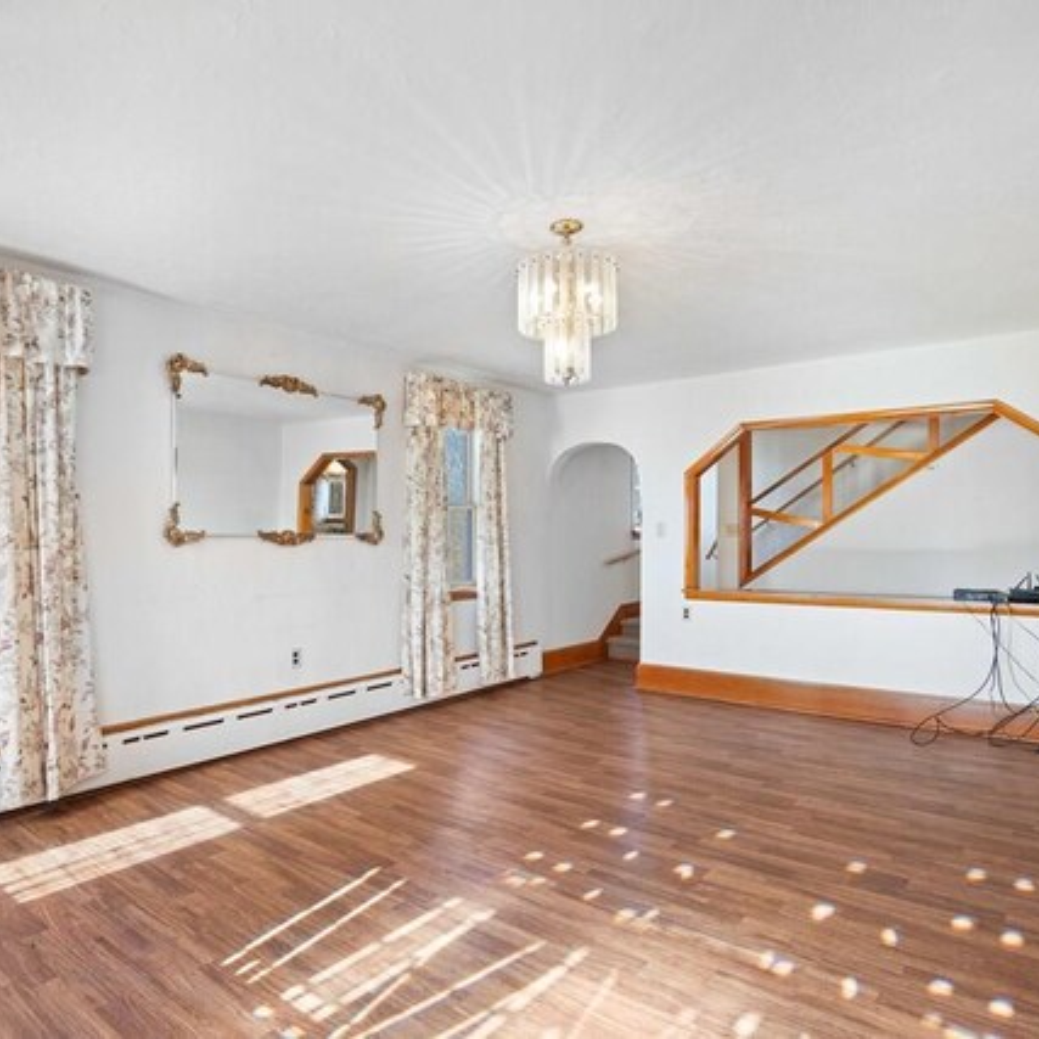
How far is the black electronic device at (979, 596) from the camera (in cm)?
480.5
